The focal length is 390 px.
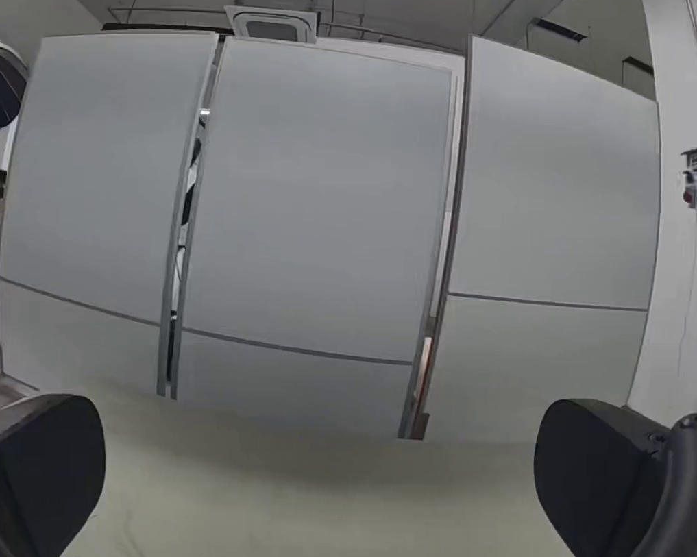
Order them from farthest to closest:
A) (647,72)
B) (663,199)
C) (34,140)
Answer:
(647,72), (663,199), (34,140)

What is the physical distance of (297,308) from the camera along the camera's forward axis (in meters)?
1.497

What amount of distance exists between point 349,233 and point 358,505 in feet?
3.165

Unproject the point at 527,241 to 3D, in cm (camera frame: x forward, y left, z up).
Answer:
(153.2, -75.4, 13.5)

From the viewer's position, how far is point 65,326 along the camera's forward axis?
141.8 cm

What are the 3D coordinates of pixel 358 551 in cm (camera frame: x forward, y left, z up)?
(66.6, -2.7, -55.1)

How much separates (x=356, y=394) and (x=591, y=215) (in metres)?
1.301

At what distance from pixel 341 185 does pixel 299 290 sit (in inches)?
17.08

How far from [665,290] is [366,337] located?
2.107m

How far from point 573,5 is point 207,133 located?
722.3cm

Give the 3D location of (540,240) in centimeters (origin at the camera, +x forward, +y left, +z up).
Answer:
(153.8, -82.1, 14.0)

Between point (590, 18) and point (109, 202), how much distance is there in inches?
316.09

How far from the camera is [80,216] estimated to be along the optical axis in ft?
4.498

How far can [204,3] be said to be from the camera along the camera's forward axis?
20.358 ft

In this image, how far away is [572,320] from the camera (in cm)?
160.1

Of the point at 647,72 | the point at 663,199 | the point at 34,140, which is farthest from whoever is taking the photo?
the point at 647,72

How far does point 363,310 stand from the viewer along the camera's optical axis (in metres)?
1.520

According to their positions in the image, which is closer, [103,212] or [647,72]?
[103,212]

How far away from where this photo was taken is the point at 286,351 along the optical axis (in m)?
1.512

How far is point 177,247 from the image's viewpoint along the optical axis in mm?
1437

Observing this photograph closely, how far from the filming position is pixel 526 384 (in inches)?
63.40

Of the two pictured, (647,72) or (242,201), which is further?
(647,72)

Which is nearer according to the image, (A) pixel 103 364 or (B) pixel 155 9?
(A) pixel 103 364
